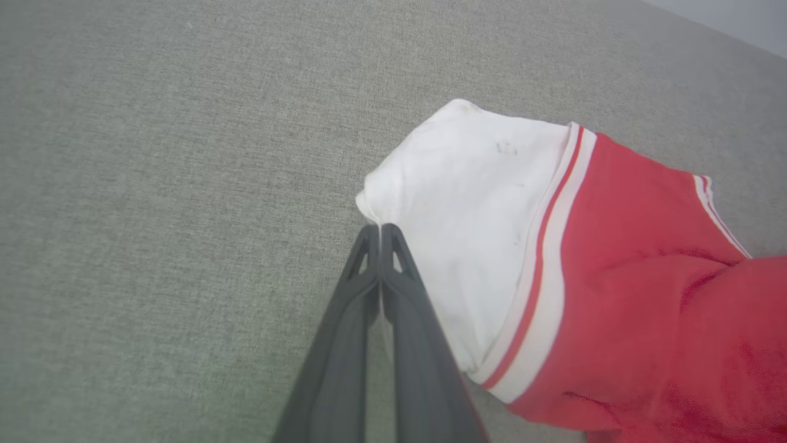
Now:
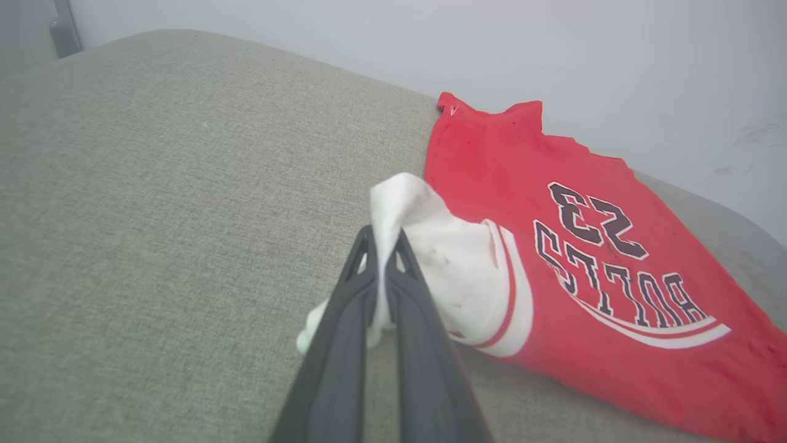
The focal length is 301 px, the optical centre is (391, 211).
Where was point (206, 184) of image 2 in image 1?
[204, 105]
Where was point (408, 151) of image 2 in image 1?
[448, 29]
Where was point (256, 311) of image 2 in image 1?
[289, 253]
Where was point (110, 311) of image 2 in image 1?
[134, 267]
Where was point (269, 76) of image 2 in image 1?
out of view
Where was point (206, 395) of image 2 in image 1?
[253, 344]
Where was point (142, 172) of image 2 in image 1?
[129, 99]
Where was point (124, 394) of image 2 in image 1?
[170, 350]
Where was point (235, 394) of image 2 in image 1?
[282, 342]
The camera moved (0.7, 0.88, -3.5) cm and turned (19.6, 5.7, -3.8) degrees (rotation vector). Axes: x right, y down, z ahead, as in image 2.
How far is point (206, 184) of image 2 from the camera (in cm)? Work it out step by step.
Same point in image 1: (204, 105)
Lens distortion: small
With the camera's turn undone = (204, 105) rotated by (-19.6, -5.7, 3.8) degrees = (178, 196)
Parallax in x = 178 - 206 = -28 px
Pixels from centre = 178 - 391 = -213 px
Depth = (focal length * move right - pixels from centre * move ahead) / parallax = (301 * 0.7 - (-213) * (-3.5)) / (-28) = (210.7 - 745.5) / (-28) = -534.8 / (-28) = 19.1 cm
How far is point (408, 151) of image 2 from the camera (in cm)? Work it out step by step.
Same point in image 1: (448, 29)
Lens distortion: small
With the camera's turn undone = (448, 29) rotated by (-19.6, -5.7, 3.8) degrees = (419, 153)
Parallax in x = 419 - 408 = 11 px
Pixels from centre = 419 - 391 = 28 px
Depth = (focal length * move right - pixels from centre * move ahead) / parallax = (301 * 0.7 - 28 * (-3.5)) / 11 = (210.7 - (-98)) / 11 = 308.7 / 11 = 28.1 cm
